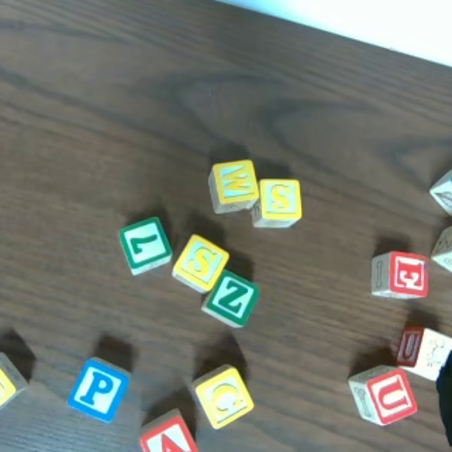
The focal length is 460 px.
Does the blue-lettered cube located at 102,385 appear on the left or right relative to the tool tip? left
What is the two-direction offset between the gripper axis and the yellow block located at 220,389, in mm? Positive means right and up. (5, -161)
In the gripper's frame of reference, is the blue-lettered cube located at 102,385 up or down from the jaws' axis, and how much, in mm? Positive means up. -152
